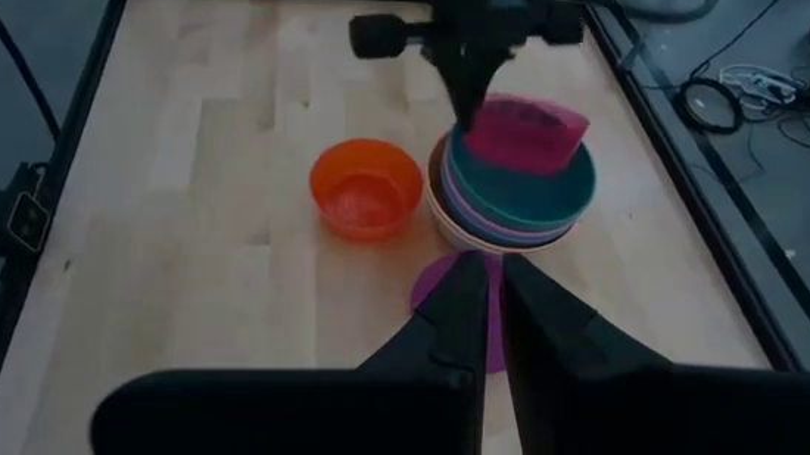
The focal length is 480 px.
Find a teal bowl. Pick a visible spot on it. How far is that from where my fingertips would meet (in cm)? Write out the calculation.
Where the fingertips would meet: pixel (486, 272), depth ≈ 10.9 cm
Teal bowl: pixel (533, 189), depth ≈ 47.8 cm
Forward = object depth − fingertip depth = 47.8 − 10.9 = 36.9 cm
Right of the fingertips ≈ 8.3 cm
Down from the fingertips ≈ -2.1 cm
Total distance = √(forward² + right² + down²) = √(36.9² + 8.3² + (-2.1)²) = 37.9 cm
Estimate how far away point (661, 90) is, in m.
2.039
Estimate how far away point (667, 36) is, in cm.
232.8
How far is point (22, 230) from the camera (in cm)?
41.8
